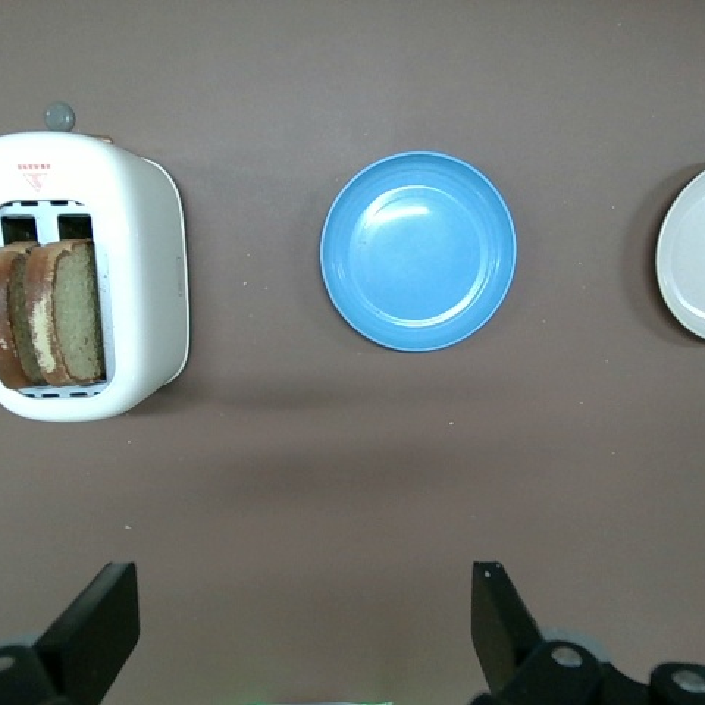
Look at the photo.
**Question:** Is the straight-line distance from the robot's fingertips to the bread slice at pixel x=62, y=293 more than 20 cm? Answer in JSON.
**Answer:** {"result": true}

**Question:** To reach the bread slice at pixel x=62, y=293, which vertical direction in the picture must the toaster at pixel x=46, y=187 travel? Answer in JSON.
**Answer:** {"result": "down"}

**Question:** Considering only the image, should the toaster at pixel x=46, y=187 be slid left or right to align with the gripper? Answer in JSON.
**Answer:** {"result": "right"}

